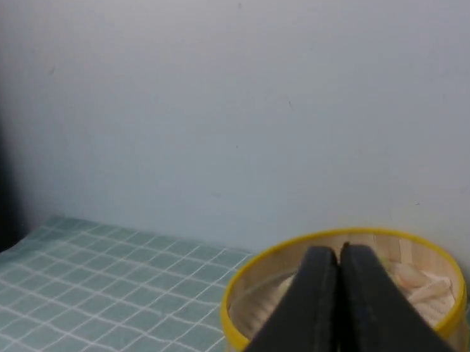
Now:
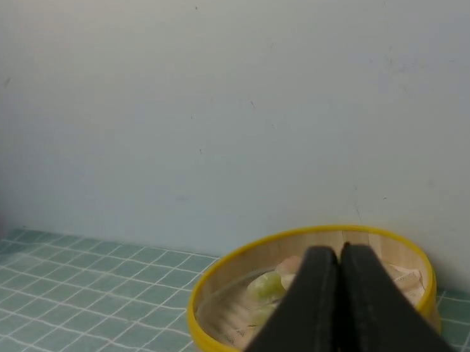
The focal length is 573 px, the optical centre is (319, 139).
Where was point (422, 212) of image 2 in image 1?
[454, 220]
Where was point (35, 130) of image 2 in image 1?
[76, 122]
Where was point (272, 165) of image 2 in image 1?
[306, 167]
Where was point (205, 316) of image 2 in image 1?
[237, 313]
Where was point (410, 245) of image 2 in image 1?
[441, 253]
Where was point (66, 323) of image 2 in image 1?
[102, 313]
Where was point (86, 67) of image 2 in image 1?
[128, 64]
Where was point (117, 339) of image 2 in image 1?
[151, 331]
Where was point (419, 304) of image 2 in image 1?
[449, 312]
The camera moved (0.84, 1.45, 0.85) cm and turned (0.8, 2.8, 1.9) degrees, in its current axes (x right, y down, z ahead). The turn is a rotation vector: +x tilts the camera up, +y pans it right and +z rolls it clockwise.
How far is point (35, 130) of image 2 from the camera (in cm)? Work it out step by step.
Match in image 1: (76, 122)
Lens distortion: small
With the camera's turn undone = (76, 122) rotated by (-0.8, -2.8, -1.9) degrees = (42, 138)
Disparity in y = 138 - 130 = 8 px, too small to triangulate
Estimated depth ≈ 95.9 cm
